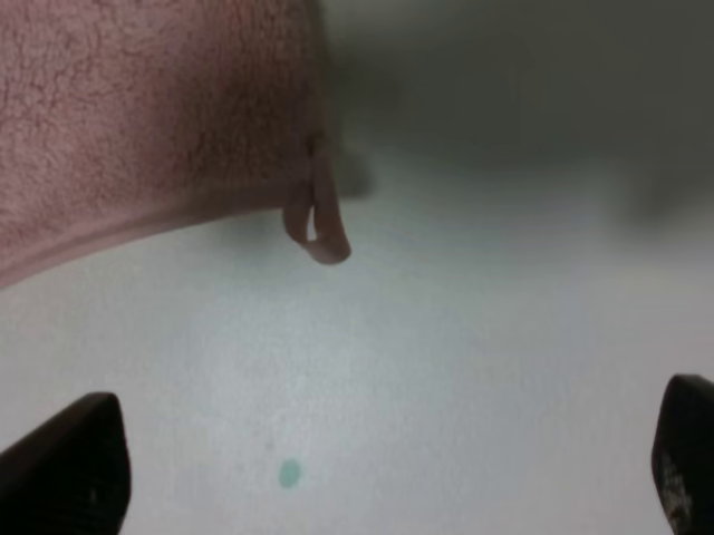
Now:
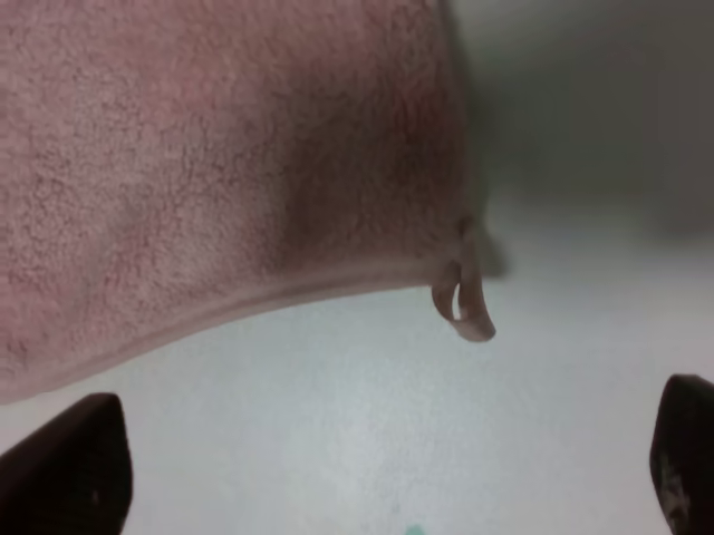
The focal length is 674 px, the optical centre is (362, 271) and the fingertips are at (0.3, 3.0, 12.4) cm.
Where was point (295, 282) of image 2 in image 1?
[135, 213]
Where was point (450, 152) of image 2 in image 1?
[290, 59]
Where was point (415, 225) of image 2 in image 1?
[259, 143]
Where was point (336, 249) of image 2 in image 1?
[177, 173]
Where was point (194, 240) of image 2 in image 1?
[18, 171]
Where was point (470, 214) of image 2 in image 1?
[320, 130]
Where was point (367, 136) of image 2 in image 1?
[202, 46]
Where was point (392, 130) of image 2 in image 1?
[227, 38]
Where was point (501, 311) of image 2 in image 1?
[361, 230]
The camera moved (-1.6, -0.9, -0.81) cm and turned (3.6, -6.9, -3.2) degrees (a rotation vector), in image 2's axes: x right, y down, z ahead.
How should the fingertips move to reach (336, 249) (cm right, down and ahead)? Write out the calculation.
Same point in image 1: (177, 173)
Lens distortion: small
Corrected for the turn = (177, 173) rotated by (-3.6, 6.9, 3.2) degrees = (267, 210)
Shift in x = 267 − 336 = -69 px
Pixels from centre = 267 − 362 = -95 px
Depth = (focal length × move right − pixels from centre × move ahead) / shift = (674 × (-1.6) − (-95) × (-0.81)) / (-69) = (-1078.4 − 76.95) / (-69) = -1155.35 / (-69) = 16.7 cm
Right of the camera = (x − centre x) × depth / focal length = (336 − 362) × 16.7 / 674 = -0.6 cm
Down from the camera = (y − centre y) × depth / focal length = (249 − 271) × 16.7 / 674 = -0.5 cm
Offset = (right, down, depth) − fingertips = (-0.6, -0.5, 16.7) − (0.3, 3.0, 12.4) = (-0.9, -3.5, 4.3) cm
Between the fingers? no
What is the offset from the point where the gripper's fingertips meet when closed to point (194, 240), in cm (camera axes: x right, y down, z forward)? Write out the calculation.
Same point in image 1: (18, 171)
Lens distortion: small
Corrected for the turn = (18, 171) rotated by (-3.6, 6.9, 3.2) degrees = (122, 202)
Shift in x = 122 − 194 = -72 px
Pixels from centre = 122 − 362 = -240 px
Depth = (focal length × move right − pixels from centre × move ahead) / shift = (674 × (-1.6) − (-240) × (-0.81)) / (-72) = (-1078.4 − 194.4) / (-72) = -1272.8 / (-72) = 17.7 cm
Right of the camera = (x − centre x) × depth / focal length = (194 − 362) × 17.7 / 674 = -4.4 cm
Down from the camera = (y − centre y) × depth / focal length = (240 − 271) × 17.7 / 674 = -0.8 cm
Offset = (right, down, depth) − fingertips = (-4.4, -0.8, 17.7) − (0.3, 3.0, 12.4) = (-4.7, -3.8, 5.3) cm
Between the fingers? no
